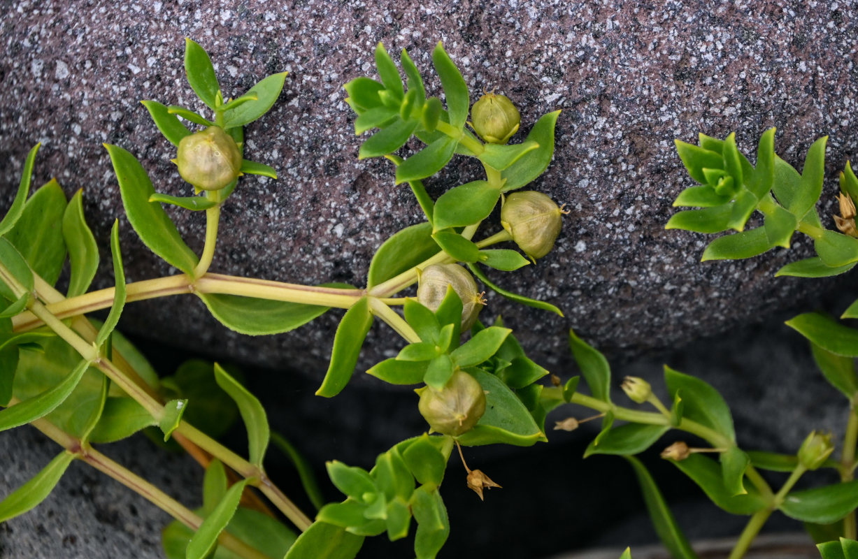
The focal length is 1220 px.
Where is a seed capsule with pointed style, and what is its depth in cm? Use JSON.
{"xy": [532, 221], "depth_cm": 16.3}
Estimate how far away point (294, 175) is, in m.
0.176
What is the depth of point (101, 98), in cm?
17.6
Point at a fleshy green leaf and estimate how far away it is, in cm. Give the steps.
Pixel: (258, 314)
Edge pixels: (208, 309), (322, 314)
Apparent size = sqrt((322 - 208)**2 + (314 - 309)**2) = 114 px
Actual size ~ 1.6 cm
Depth = focal length * actual size / apparent size = 1220 * 1.6 / 114 = 17.1 cm
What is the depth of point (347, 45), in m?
0.173
